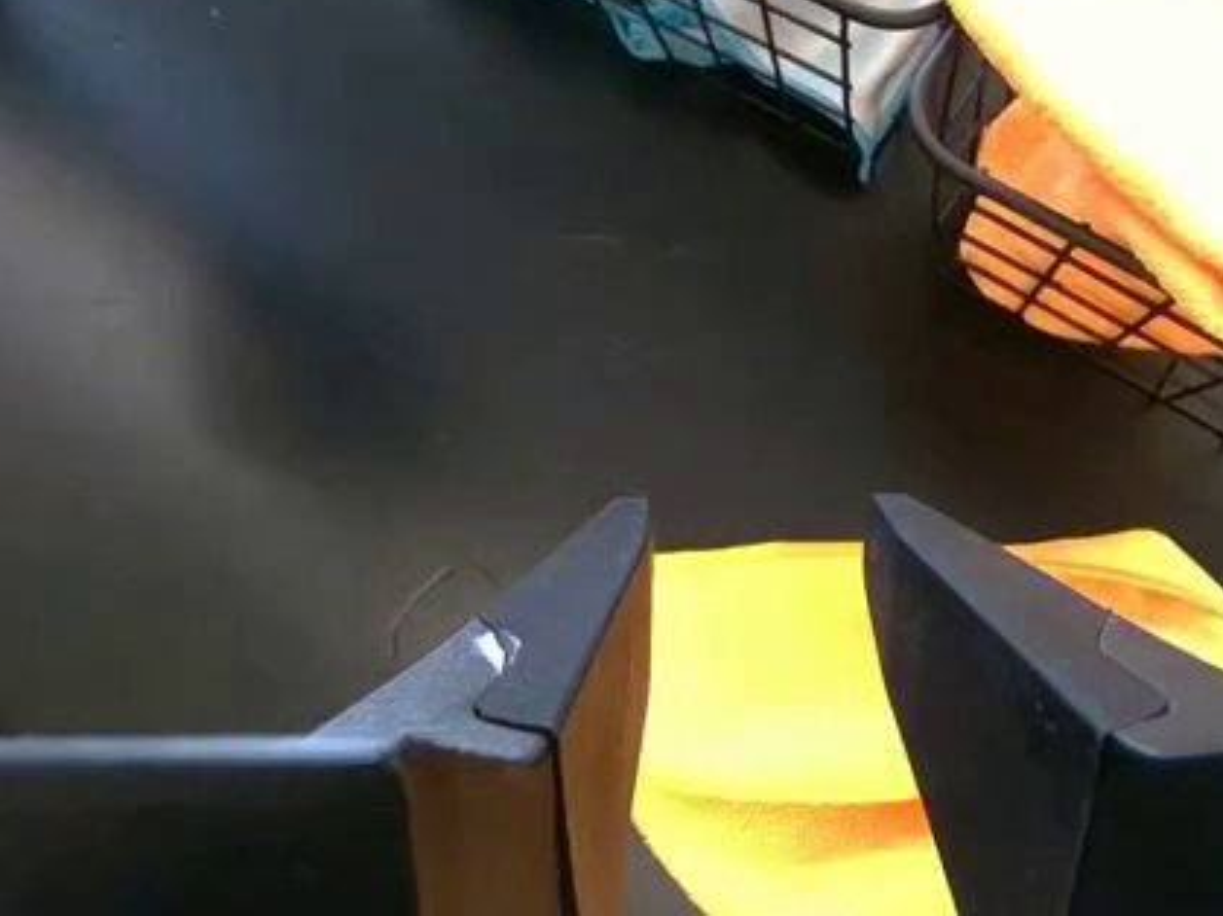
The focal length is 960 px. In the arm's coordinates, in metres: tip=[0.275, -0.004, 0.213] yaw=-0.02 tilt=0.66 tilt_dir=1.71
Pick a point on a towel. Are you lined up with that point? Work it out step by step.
Towel: at (777, 815)
Spot straight below the gripper: (800, 627)
Error right in the image ≈ -0.009 m
Error up in the image ≈ -0.056 m
Image right, in the arm's axes = (cos(yaw), sin(yaw)) = (cos(-0.02), sin(-0.02)) = (1.000, -0.020)
Image up, in the arm's axes = (-sin(yaw), cos(yaw)) = (0.020, 1.000)
Move = error right · image right + error up · image up = -0.009 · (1.000, -0.020) + (-0.056) · (0.020, 1.000) = (-0.010, -0.056) m
Goal = tip + move = (0.275, -0.004) + (-0.010, -0.056) = (0.265, -0.060) m
Length of the move = √((-0.010)² + (-0.056)²) = 0.057 m
Lined up (within 0.02 m)? 0.057 ≥ 0.02, so no
